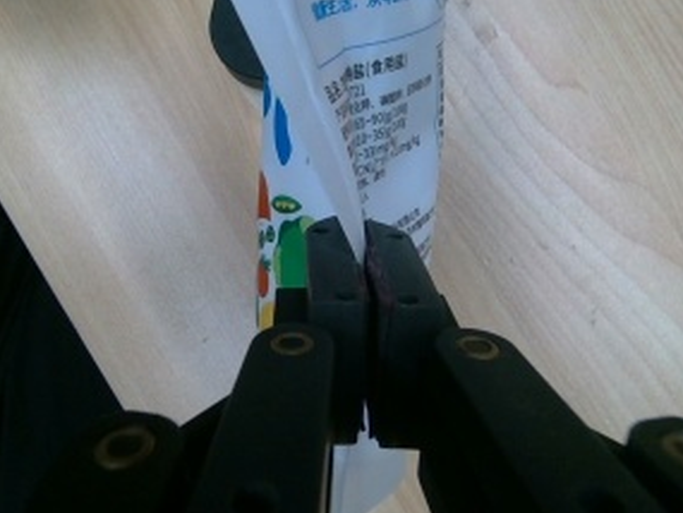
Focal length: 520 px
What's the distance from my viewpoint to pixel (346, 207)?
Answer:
9.4 cm
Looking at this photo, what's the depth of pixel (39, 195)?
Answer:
24.4 cm
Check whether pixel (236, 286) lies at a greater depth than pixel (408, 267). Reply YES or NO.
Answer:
YES
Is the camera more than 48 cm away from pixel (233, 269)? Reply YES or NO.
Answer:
NO
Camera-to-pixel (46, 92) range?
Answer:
24.3 cm
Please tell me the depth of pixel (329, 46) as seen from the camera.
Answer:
9.0 cm
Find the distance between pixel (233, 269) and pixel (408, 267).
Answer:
16.9 cm
